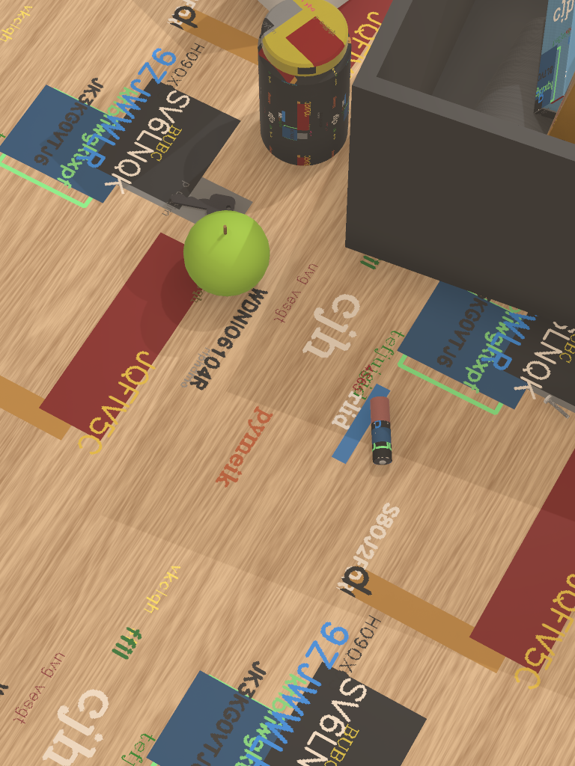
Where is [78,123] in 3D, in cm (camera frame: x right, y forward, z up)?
(-16.7, 161.3, 20.9)

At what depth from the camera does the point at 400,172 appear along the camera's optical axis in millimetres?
1435

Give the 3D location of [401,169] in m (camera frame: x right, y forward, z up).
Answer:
(0.081, 1.431, 0.152)

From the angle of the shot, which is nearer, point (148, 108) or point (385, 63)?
point (385, 63)

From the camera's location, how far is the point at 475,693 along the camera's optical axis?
1.403 metres

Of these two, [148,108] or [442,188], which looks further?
[148,108]

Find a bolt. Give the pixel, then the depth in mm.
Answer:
(555, 405), 1496 mm

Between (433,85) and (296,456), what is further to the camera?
(433,85)

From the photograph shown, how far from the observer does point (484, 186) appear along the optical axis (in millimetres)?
1407

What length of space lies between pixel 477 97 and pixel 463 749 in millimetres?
537

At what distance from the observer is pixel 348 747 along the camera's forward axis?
1387mm

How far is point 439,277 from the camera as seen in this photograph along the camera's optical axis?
1.543 meters

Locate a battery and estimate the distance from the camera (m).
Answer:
[380,430], 1.477 m

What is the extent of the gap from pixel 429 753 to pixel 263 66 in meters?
0.518

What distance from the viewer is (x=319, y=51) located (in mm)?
1476

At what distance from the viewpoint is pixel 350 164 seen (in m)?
1.454

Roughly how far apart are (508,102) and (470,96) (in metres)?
0.099

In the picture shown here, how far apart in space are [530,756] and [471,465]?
22.1 centimetres

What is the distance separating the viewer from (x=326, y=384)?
1.509 metres
